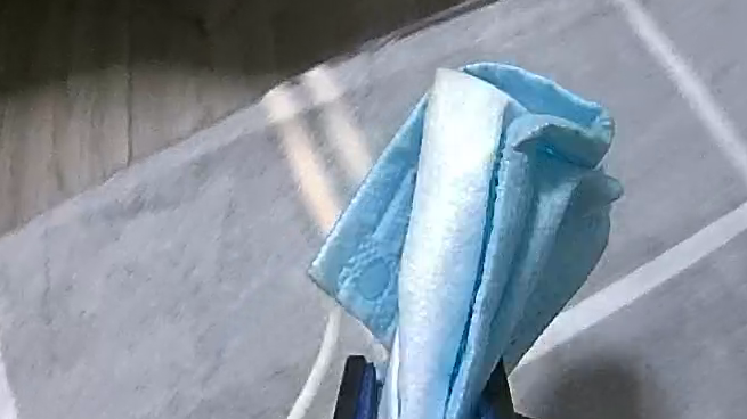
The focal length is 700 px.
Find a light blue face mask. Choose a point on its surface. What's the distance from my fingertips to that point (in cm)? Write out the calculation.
Where the fingertips would meet: pixel (426, 385), depth ≈ 13.1 cm
Light blue face mask: pixel (473, 224), depth ≈ 10.3 cm
Ahead = object depth − fingertip depth = 10.3 − 13.1 = -2.8 cm
Right of the fingertips ≈ 0.7 cm
Down from the fingertips ≈ -3.2 cm
Straight-line distance = √(ahead² + right² + down²) = √((-2.8)² + 0.7² + (-3.2)²) = 4.3 cm
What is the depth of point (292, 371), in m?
0.189
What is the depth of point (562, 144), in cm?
10.7
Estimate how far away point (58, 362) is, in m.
0.185
